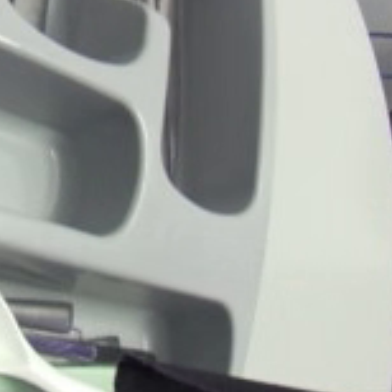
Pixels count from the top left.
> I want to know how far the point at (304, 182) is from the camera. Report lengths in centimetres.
Close to 34.7 centimetres.
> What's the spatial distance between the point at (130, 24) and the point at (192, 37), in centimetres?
Estimated: 7.6 centimetres.
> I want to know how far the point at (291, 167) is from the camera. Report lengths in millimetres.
That's 338 millimetres.
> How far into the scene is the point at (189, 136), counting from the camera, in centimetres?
It's roughly 24.8 centimetres from the lens.
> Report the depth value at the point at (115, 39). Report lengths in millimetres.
Approximately 191 millimetres.
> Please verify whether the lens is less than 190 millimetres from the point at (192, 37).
Nope
